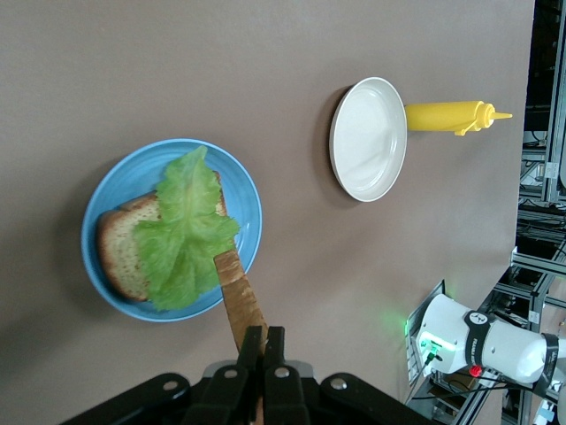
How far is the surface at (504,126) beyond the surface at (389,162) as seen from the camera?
Approx. 418 mm.
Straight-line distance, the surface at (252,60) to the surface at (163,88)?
Approx. 123 mm.
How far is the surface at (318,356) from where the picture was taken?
Approx. 613 mm.
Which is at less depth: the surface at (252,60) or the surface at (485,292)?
The surface at (252,60).
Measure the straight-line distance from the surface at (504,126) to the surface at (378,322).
Approx. 763 mm.
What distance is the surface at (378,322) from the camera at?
Approx. 731 mm.
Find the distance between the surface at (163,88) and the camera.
Approx. 355 mm.
